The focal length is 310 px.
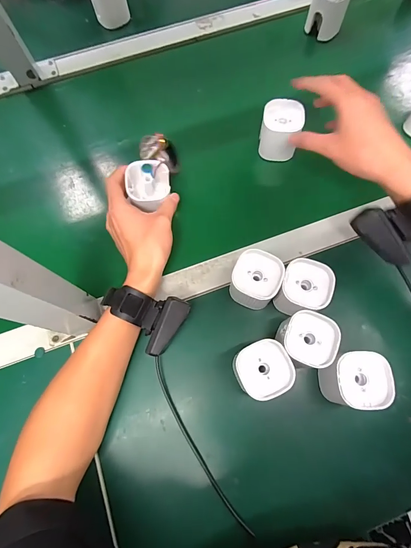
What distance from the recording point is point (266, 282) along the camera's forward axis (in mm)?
344

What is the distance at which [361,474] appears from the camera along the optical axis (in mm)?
344

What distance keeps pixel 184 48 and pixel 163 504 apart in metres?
0.69

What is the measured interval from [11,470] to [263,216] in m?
0.47

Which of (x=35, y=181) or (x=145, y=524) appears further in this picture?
(x=35, y=181)

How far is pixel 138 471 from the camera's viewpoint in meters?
0.35

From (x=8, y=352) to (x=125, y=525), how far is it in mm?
238

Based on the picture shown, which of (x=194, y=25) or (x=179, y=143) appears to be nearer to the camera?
(x=179, y=143)

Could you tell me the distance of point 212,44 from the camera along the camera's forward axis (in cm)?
54.8

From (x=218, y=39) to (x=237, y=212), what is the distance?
12.57 inches

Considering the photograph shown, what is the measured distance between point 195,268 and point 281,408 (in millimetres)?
206

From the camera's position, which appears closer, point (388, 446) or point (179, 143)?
point (388, 446)

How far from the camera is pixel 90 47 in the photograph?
552 millimetres

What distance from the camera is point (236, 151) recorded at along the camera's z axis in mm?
511

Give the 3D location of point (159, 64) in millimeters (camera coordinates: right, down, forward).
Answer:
(-83, -385, 556)

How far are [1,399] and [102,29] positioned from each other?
645mm

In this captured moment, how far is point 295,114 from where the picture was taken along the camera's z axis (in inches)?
16.52

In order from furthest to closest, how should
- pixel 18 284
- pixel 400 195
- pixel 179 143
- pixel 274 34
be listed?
pixel 274 34
pixel 179 143
pixel 400 195
pixel 18 284

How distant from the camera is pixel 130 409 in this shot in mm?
365

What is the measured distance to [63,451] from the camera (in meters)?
0.29

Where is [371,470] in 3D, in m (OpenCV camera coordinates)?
(0.186, 0.218, 0.343)

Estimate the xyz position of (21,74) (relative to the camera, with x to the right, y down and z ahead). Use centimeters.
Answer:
(-30.5, -33.1, 50.8)

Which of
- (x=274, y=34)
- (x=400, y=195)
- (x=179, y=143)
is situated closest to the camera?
(x=400, y=195)
